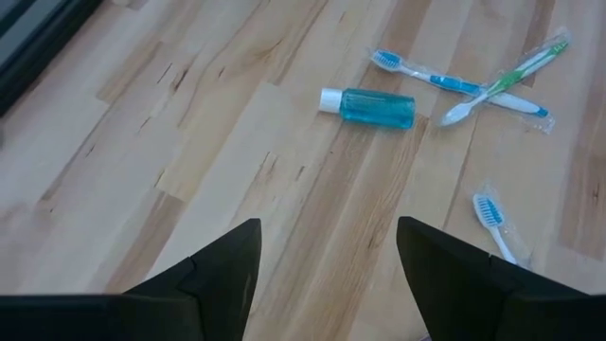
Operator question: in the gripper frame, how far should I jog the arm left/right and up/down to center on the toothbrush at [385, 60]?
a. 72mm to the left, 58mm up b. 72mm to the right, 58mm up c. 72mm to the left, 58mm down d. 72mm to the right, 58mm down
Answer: b
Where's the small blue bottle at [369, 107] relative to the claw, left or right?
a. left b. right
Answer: b
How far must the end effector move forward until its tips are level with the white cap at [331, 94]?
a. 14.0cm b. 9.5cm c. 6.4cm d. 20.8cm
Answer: d
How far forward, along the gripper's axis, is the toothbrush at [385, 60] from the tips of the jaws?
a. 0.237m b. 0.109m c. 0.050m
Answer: a
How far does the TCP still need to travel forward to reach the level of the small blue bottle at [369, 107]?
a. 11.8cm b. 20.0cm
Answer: b
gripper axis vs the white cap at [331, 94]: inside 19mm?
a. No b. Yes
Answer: a
